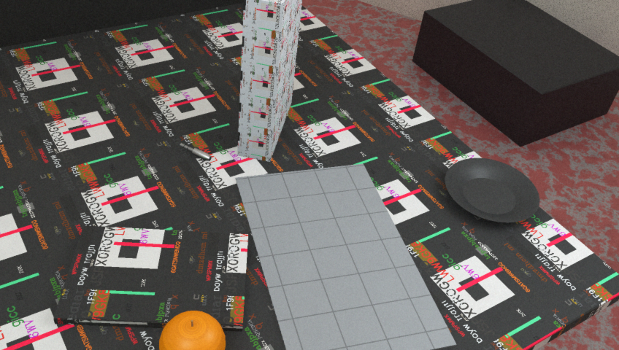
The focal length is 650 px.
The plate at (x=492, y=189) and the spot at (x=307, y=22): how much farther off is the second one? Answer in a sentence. The gap is 388 mm.
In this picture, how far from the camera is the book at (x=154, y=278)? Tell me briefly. Roughly 897 mm.
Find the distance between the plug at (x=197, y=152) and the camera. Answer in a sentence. Its depth is about 1107 mm.
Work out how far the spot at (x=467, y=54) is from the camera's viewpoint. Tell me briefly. Close to 2851 mm.
